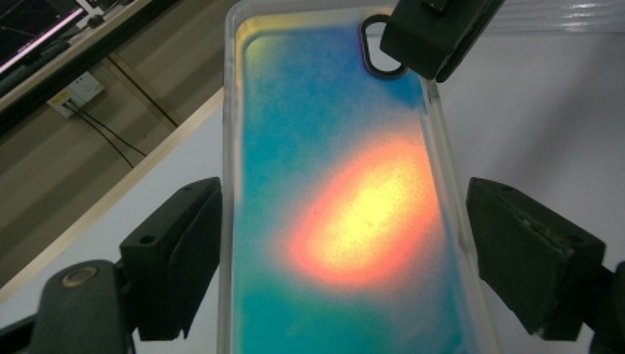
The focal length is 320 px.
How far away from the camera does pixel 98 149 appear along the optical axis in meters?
1.226

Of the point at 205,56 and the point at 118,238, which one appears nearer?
the point at 118,238

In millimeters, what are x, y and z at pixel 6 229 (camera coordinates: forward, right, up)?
(1105, -1065, -181)

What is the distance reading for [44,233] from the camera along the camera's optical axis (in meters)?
1.181

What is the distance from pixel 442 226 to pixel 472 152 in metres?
0.118

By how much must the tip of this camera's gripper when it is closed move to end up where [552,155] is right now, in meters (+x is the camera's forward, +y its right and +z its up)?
(0.047, 0.111, 0.018)

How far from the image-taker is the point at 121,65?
1.224m

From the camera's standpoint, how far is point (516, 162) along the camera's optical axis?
0.546 feet

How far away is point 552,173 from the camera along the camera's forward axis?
0.508 ft

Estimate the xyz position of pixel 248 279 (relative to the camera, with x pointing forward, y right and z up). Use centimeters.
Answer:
(7.9, -1.6, -2.5)

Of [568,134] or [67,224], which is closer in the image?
[568,134]

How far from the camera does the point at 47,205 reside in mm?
1166

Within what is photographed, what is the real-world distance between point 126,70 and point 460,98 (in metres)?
1.365

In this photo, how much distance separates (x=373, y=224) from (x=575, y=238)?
0.137 ft

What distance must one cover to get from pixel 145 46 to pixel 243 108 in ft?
4.672

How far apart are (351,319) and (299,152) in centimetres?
4.5

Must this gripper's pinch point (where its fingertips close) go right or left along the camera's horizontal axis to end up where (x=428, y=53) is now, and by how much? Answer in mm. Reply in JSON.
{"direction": "right", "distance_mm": 28}

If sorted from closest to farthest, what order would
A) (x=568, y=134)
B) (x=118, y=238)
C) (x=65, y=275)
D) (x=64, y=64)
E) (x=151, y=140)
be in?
(x=65, y=275), (x=568, y=134), (x=118, y=238), (x=64, y=64), (x=151, y=140)

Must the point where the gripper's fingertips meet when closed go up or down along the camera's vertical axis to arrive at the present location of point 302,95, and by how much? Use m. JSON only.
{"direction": "up", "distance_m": 0.032}

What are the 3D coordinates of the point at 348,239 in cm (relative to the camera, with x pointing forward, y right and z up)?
(8.3, 0.9, -1.6)

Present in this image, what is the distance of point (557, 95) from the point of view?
18.1 cm

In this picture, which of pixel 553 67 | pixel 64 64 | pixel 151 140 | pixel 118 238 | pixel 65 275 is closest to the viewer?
pixel 65 275

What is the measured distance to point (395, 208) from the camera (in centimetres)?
8.5

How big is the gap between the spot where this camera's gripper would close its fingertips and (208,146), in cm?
25.2

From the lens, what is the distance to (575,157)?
6.09 inches

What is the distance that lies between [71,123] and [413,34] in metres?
1.396
